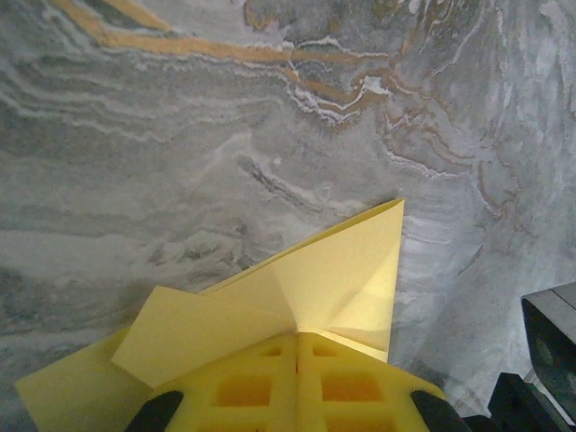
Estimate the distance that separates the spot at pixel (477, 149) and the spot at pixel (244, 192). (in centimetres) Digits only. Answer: 10
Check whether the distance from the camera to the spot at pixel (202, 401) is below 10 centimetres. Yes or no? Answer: Yes.
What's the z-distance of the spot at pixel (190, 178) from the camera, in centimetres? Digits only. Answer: 6
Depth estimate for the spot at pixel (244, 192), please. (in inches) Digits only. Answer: 3
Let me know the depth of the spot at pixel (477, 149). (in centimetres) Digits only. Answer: 13
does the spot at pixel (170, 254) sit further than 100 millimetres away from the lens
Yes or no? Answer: No.
